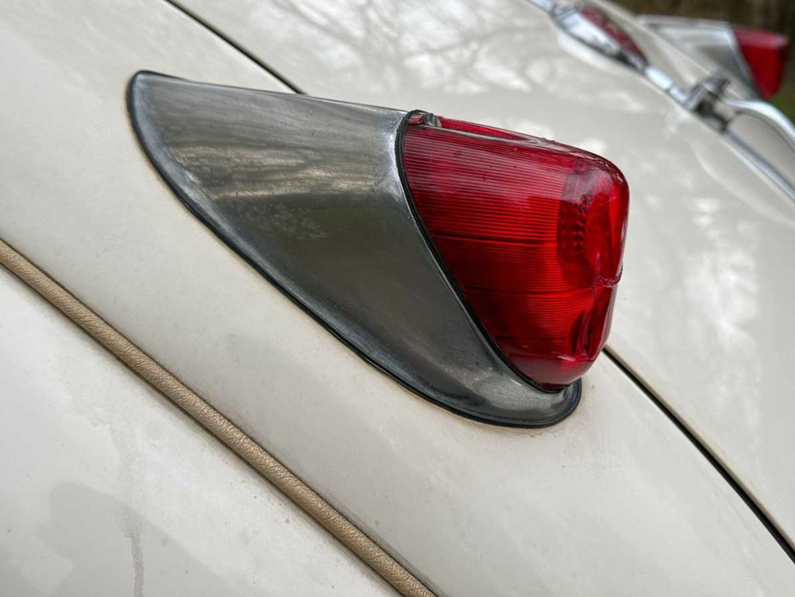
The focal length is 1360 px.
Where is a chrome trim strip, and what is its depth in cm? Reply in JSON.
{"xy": [587, 34], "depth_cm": 79.1}
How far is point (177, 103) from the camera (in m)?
0.524
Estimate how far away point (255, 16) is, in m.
0.634
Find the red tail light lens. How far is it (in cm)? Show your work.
Location: (522, 237)
Edges: (444, 118), (596, 355)
Apparent size = √((596 - 444)² + (355 - 118)²) = 282 px
Physical size ≈ 9.9 cm
Distance = focal length × physical size / apparent size = 1360 × 9.9 / 282 = 47.7 cm
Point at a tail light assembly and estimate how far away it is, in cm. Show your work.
Location: (410, 237)
Edges: (129, 104), (606, 329)
Apparent size = √((606 - 129)² + (329 - 104)²) = 527 px
Physical size ≈ 18.9 cm
Distance = focal length × physical size / apparent size = 1360 × 18.9 / 527 = 48.8 cm
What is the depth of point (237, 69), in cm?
58.5
